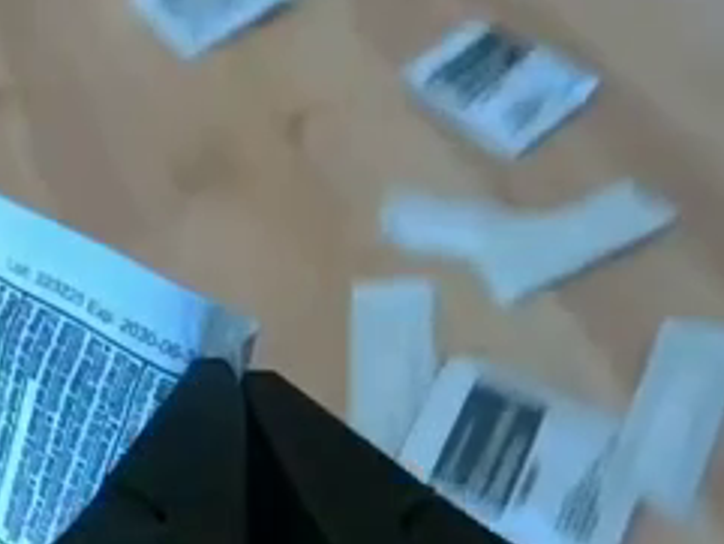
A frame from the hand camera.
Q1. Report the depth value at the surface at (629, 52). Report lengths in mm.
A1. 372

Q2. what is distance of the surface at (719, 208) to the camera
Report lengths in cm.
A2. 32.6

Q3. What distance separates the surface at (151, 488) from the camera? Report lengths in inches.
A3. 2.9

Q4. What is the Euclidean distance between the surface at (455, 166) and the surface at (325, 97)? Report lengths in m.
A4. 0.056

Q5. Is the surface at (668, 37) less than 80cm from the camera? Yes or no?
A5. Yes

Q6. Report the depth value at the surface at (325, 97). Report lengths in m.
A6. 0.359

